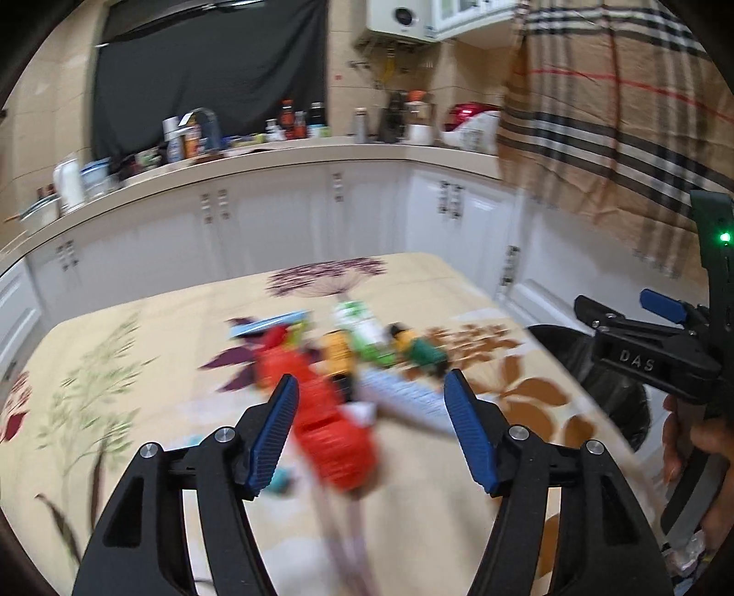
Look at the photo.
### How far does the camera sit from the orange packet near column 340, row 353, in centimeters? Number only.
23.3

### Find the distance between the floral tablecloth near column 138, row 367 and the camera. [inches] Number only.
9.0

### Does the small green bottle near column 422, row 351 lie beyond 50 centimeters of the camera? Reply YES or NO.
NO

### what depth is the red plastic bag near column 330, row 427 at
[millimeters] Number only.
156

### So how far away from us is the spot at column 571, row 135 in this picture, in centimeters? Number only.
36.6

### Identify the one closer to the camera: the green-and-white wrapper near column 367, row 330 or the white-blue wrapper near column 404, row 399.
white-blue wrapper

